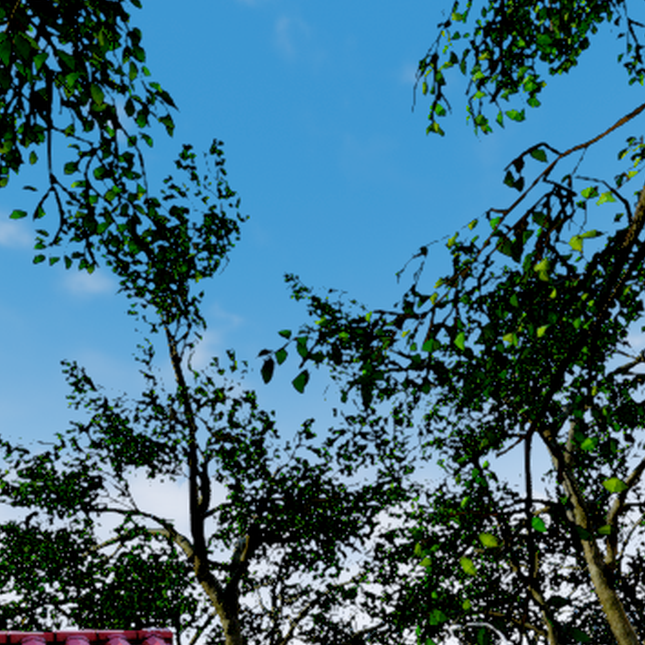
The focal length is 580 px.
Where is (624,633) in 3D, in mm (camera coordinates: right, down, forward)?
(14246, 14689, 23742)

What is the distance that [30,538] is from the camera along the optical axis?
18.6 meters

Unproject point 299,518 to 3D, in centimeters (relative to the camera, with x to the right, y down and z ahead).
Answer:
(-45, 443, 1271)

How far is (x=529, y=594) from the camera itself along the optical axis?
286 centimetres

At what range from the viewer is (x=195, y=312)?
13287 mm

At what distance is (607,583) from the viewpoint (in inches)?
994

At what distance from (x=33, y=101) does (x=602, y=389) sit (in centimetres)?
441

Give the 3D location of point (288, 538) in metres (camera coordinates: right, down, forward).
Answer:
(-0.73, 5.07, 13.18)

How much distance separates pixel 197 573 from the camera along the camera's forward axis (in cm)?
1306

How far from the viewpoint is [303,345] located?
3007 millimetres

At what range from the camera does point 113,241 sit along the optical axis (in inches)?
377

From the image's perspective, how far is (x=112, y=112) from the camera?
9205 millimetres

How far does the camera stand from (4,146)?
9.12 metres
